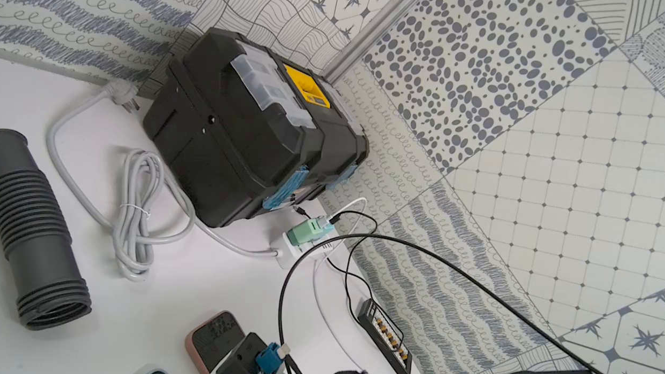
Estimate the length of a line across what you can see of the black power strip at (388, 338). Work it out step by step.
Physical span ≈ 14.4 cm
Edges: (363, 304), (411, 369)
Span in pixels = √((411 − 363)² + (369 − 304)²) = 81 px
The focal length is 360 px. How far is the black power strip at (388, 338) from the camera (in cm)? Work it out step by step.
Distance from the camera = focal length × physical span / span in pixels = 360 × 14.4 / 81 = 64.0 cm
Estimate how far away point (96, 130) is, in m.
0.439
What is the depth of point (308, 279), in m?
0.614
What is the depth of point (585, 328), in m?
0.638
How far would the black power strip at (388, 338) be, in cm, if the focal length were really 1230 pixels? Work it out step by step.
Distance from the camera = focal length × physical span / span in pixels = 1230 × 14.4 / 81 = 218.7 cm
